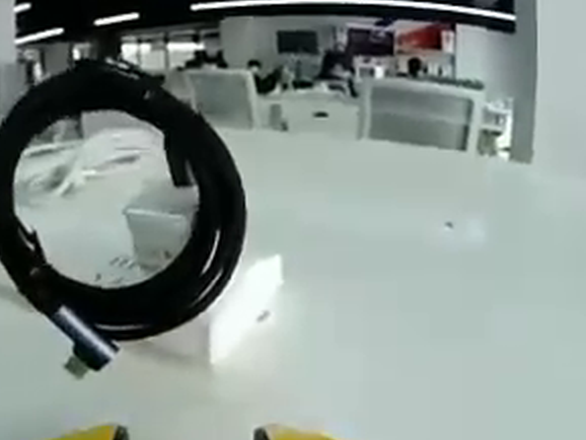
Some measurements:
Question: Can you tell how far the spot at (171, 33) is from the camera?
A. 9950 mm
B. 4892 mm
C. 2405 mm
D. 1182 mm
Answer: B

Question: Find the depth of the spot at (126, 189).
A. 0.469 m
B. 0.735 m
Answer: A

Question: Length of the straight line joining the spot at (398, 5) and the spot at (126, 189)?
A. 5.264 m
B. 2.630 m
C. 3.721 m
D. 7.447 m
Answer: A

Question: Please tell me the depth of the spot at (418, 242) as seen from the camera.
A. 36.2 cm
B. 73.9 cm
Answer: A

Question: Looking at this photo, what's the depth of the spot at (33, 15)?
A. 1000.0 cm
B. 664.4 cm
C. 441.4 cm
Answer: C

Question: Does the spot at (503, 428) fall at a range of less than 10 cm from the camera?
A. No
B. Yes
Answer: A

